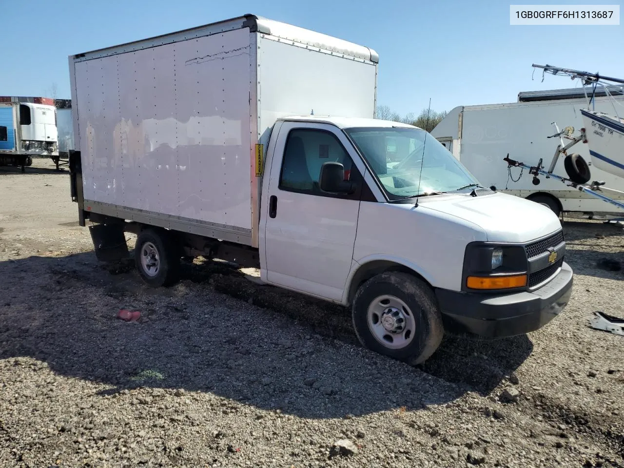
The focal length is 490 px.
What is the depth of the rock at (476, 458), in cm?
316.6
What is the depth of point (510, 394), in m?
3.926
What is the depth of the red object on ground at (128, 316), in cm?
570.3
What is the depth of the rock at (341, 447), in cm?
322.3
